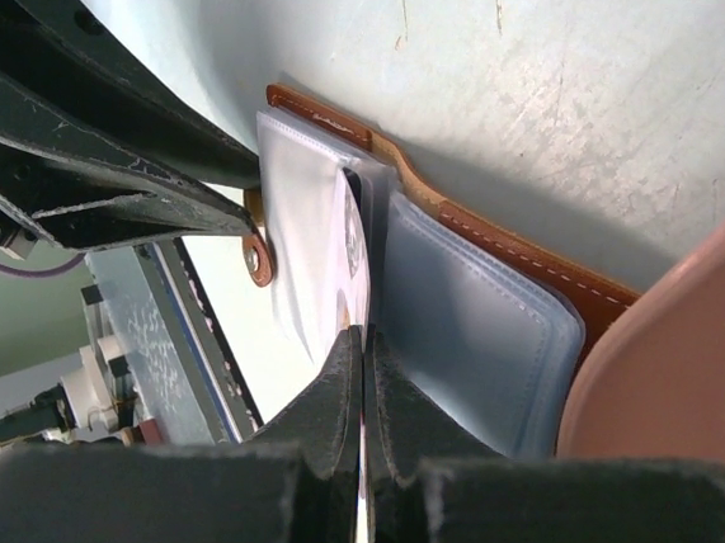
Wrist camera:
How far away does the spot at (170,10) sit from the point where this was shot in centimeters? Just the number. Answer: 26
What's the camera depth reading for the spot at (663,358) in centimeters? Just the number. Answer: 8
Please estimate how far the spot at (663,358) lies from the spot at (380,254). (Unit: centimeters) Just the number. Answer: 8
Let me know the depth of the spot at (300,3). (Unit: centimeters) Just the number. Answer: 17
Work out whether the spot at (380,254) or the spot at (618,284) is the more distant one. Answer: spot at (380,254)
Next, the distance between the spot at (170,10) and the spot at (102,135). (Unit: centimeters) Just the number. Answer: 11
